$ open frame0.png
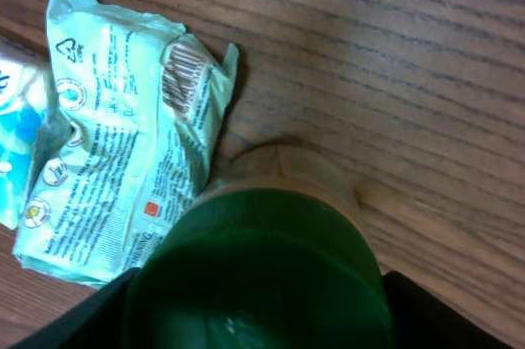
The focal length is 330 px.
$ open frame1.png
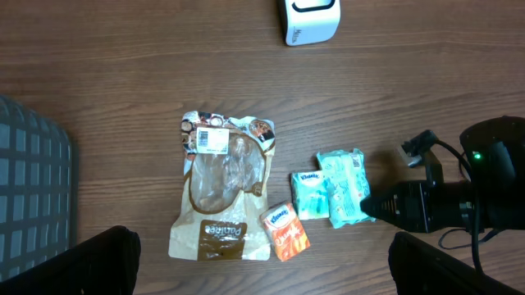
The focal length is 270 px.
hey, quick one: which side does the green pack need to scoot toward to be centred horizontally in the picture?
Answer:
Left
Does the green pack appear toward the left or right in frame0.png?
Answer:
Left
